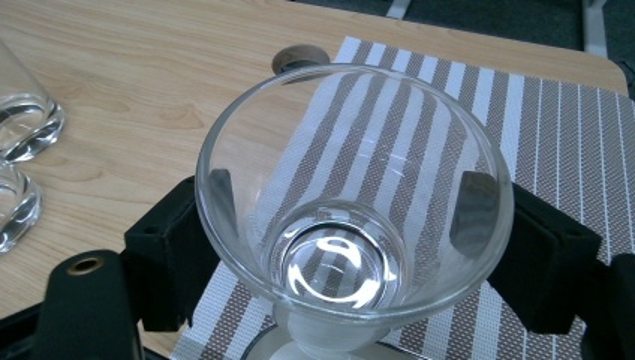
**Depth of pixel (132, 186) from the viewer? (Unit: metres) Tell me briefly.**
From the viewpoint of this photo, pixel (132, 186) is 0.219m away.

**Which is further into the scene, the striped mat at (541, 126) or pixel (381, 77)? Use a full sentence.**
From the camera's viewpoint, the farther of the striped mat at (541, 126) and pixel (381, 77) is the striped mat at (541, 126).

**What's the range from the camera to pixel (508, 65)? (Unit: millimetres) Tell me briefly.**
Pixel (508, 65) lies at roughly 266mm from the camera.

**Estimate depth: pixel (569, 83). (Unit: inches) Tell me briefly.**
Pixel (569, 83) sits 9.9in from the camera.

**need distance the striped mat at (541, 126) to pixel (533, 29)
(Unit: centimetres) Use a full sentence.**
The segment joining the striped mat at (541, 126) and pixel (533, 29) has a length of 138.5cm.

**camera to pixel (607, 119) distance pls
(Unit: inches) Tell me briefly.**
From the viewpoint of this photo, pixel (607, 119) is 9.1in away.

